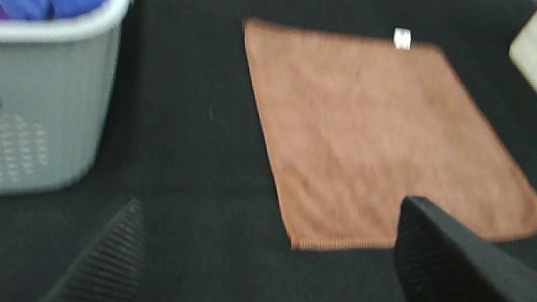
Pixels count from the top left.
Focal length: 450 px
Measured at the fingertips, my distance to the white bin at column 46, row 70 is 0.200 meters.
